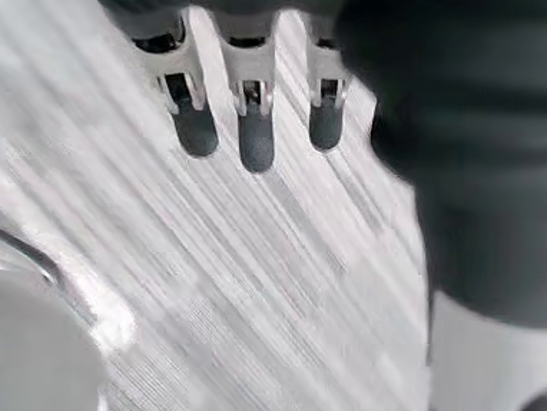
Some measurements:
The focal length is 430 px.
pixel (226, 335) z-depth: 600mm
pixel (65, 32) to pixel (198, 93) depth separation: 378mm
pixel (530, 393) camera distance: 60mm
